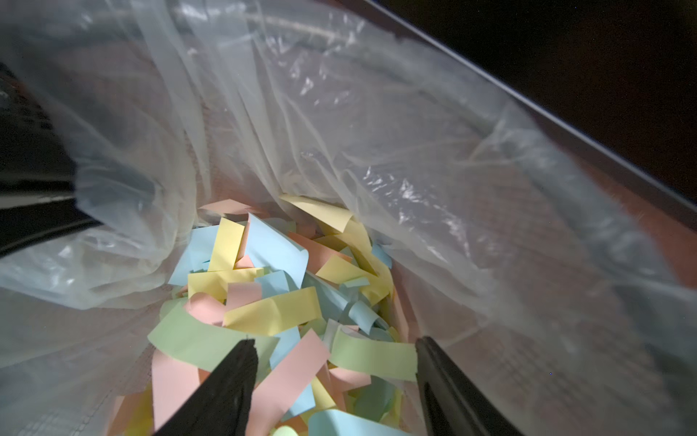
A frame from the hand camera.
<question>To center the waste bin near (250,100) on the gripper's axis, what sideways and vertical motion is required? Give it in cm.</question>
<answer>3.3 to the left / 8.2 up</answer>
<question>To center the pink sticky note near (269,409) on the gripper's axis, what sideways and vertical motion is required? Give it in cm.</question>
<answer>3.4 to the left / 4.5 down</answer>
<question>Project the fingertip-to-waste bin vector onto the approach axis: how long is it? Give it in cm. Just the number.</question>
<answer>3.5</answer>
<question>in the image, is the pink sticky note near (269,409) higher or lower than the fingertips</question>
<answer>lower</answer>
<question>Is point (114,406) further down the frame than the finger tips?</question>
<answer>yes</answer>
